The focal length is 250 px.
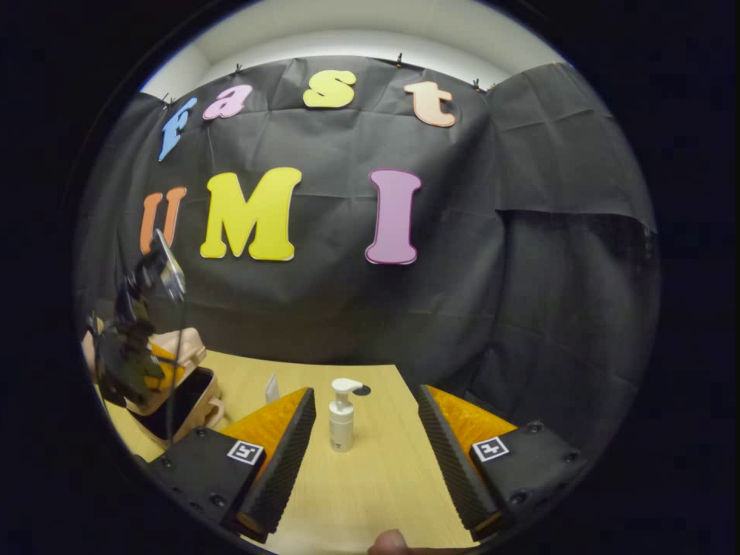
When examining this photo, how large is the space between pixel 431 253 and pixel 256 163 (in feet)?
2.249

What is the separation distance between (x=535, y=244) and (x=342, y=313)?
0.755m

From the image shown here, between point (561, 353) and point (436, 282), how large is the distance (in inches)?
21.35

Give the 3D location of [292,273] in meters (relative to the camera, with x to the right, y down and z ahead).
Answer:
(-0.238, -0.019, 0.760)

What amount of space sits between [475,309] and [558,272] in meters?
0.362

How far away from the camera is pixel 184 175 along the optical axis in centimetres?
67.0

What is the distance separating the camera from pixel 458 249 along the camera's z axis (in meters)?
0.870

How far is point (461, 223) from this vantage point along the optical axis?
0.863 m

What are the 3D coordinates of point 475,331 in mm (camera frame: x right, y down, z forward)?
(422, 235, 927)

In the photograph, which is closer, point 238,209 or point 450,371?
point 238,209

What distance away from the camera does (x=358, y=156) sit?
73.9 centimetres

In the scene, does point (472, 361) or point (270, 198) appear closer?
point (270, 198)

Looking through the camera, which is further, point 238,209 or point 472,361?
point 472,361

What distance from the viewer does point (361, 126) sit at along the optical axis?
2.398 feet

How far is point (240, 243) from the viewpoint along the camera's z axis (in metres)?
0.732

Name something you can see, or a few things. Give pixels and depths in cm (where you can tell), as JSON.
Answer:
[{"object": "tube", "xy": [272, 388]}, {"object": "pump bottle", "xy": [340, 420], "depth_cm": 38.6}, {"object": "counter", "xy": [374, 486], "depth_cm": 30.6}]

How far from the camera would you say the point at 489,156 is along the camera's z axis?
88.4 cm

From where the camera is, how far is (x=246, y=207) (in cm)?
71.8
